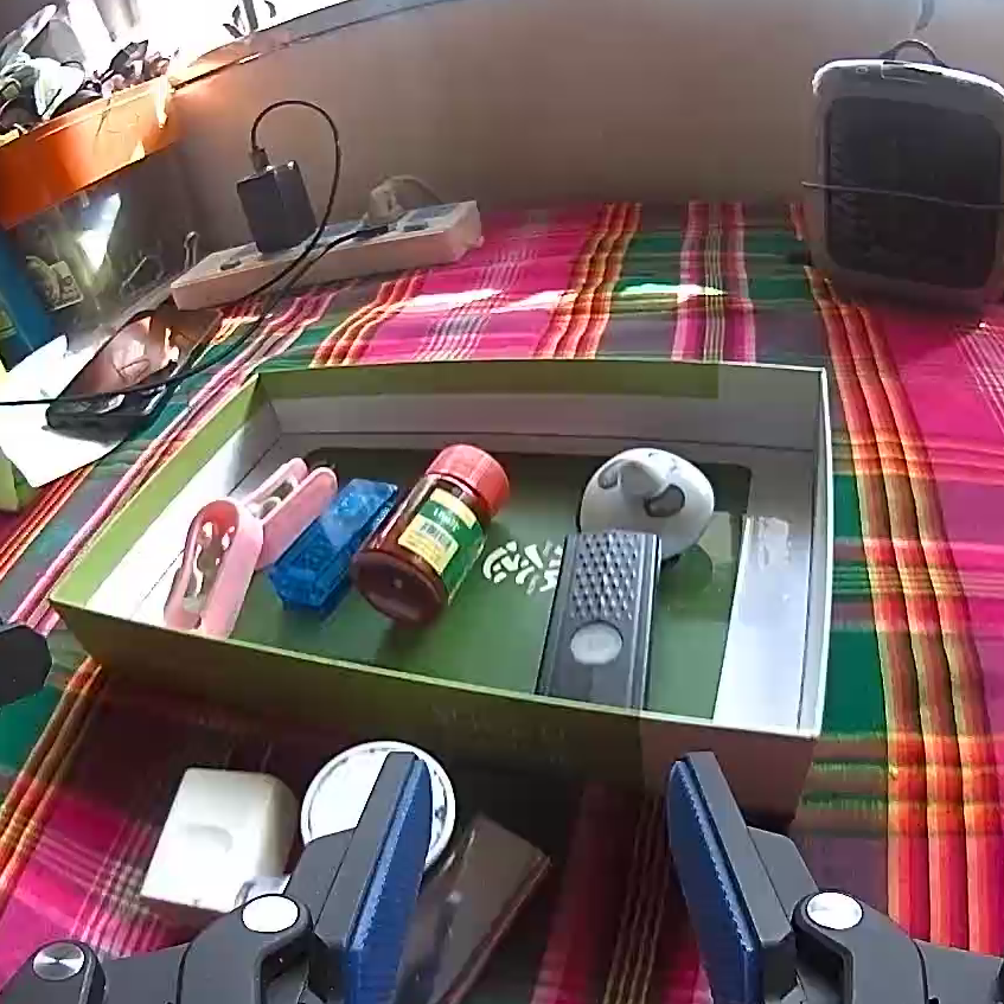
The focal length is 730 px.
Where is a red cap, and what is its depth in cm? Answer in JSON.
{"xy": [459, 460], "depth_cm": 23.3}
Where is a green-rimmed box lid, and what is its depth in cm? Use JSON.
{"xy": [741, 615], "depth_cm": 20.7}
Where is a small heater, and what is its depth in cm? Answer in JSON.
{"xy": [913, 209], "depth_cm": 30.2}
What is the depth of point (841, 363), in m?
0.304
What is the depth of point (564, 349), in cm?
34.4
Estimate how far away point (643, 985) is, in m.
0.140
